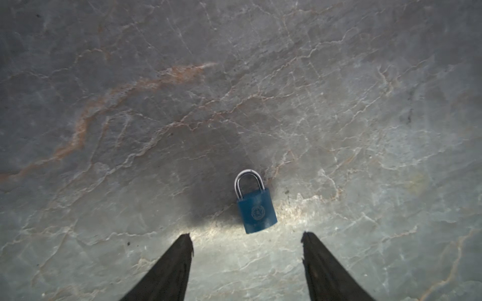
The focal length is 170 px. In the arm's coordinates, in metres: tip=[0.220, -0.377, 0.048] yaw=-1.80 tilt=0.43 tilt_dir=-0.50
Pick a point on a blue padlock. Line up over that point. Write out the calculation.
Blue padlock: pixel (257, 211)
Spot straight below the gripper: (236, 216)
Gap right in the image ≈ 0.014 m
Gap up in the image ≈ 0.007 m
Image right, in the arm's axes = (cos(yaw), sin(yaw)) = (cos(-1.80), sin(-1.80)) = (-0.227, -0.974)
Image up, in the arm's axes = (-sin(yaw), cos(yaw)) = (0.974, -0.227)
Move = gap right × image right + gap up × image up = 0.014 × (-0.227, -0.974) + 0.007 × (0.974, -0.227) = (0.004, -0.015) m
Goal = tip + move = (0.220, -0.377) + (0.004, -0.015) = (0.224, -0.392) m
Length of the move = √(0.004² + (-0.015)²) = 0.016 m
Lined up already (within 0.02 m)? 0.016 < 0.02, so yes
